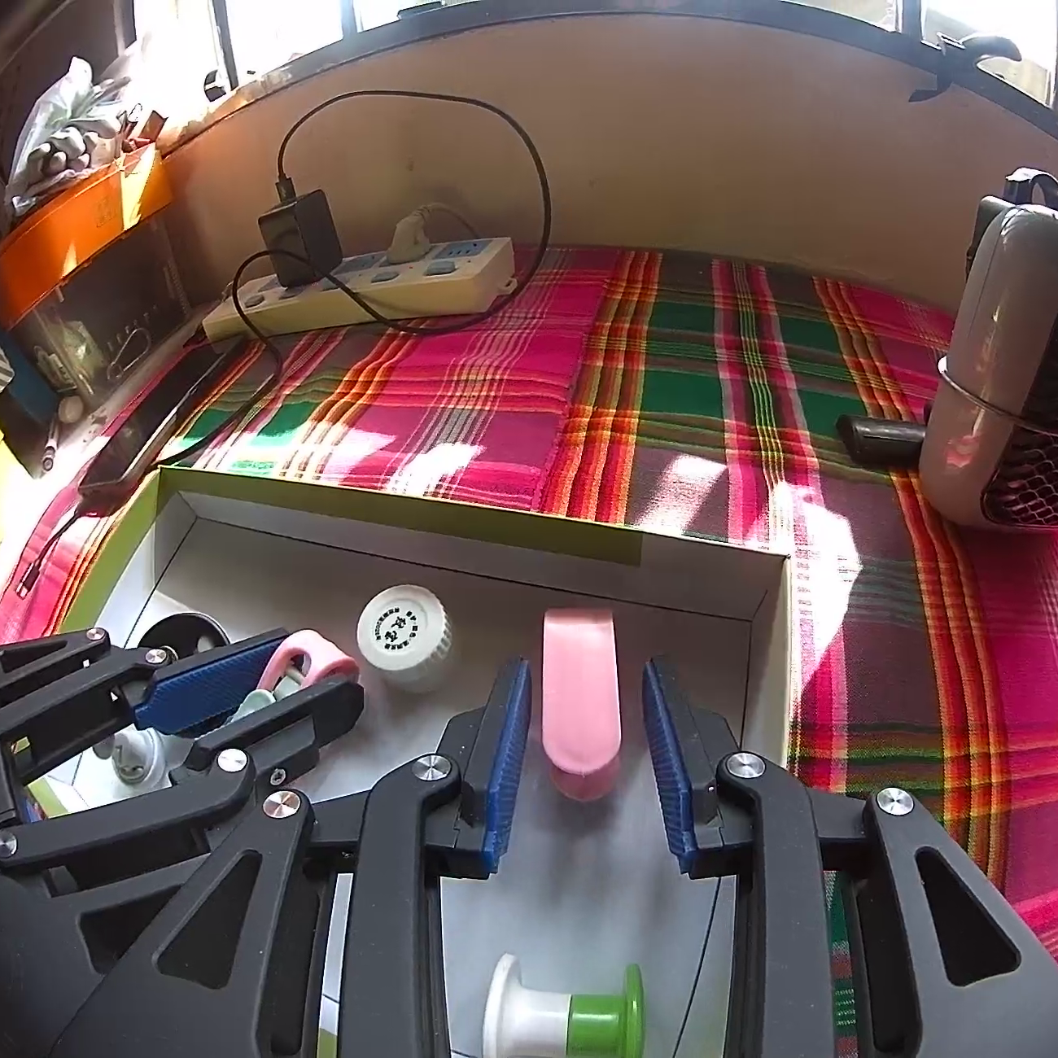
Operator: After rotating the frame by 180°, which direction from the pink clip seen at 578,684, left or right, would you look to find the white cap seen at 406,640?
Robot: right
Operator: Someone told to hand over the right one of the pink clip and the white cap seen at 406,640, as seen in this photo, gives the pink clip. Was that wrong?
Robot: no
